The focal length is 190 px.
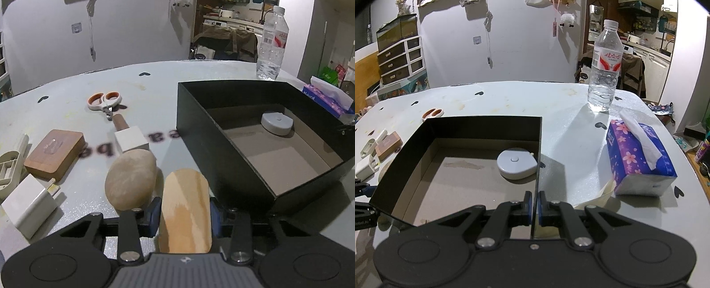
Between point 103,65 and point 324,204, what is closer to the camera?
point 324,204

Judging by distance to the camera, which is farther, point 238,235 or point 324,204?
point 324,204

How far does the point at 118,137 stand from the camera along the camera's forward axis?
21.0 cm

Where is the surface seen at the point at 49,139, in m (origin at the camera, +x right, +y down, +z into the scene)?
(-0.173, -0.010, 0.212)

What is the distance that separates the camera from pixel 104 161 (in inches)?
8.20

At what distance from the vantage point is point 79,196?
0.169 m

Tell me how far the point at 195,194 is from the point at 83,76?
0.466 metres

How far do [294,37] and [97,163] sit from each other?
6.202 feet

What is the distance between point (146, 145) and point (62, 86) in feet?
1.161

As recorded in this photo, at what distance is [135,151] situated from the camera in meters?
0.183

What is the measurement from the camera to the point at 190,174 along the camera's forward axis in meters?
0.153

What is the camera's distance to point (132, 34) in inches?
35.62

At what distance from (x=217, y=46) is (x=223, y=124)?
0.953 m

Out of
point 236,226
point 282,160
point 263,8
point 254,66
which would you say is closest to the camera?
point 236,226

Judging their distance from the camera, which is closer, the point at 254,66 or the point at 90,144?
the point at 90,144

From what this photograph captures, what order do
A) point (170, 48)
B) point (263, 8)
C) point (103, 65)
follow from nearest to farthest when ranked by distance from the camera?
point (103, 65)
point (170, 48)
point (263, 8)

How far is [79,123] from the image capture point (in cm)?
27.0

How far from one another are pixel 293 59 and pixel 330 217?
1773 millimetres

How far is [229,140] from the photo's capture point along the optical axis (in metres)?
0.134

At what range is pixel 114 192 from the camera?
0.148m

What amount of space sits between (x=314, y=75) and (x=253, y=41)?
3.073 feet

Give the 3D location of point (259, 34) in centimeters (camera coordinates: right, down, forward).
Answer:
(89.3, -124.3, 169.5)

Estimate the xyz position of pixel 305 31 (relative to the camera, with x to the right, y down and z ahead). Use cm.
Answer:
(109.9, -102.9, 113.6)
